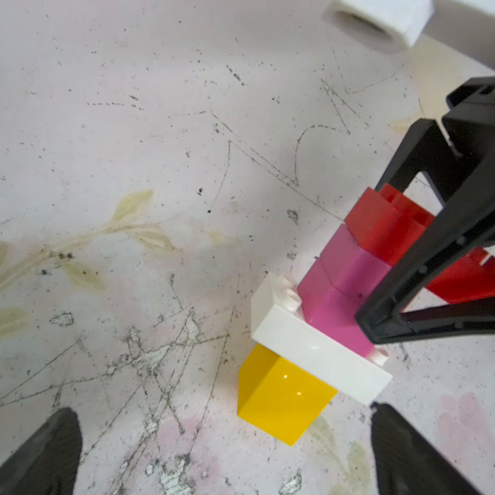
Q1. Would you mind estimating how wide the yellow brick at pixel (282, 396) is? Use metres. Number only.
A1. 0.04

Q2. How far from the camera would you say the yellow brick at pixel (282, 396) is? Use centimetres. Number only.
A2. 17

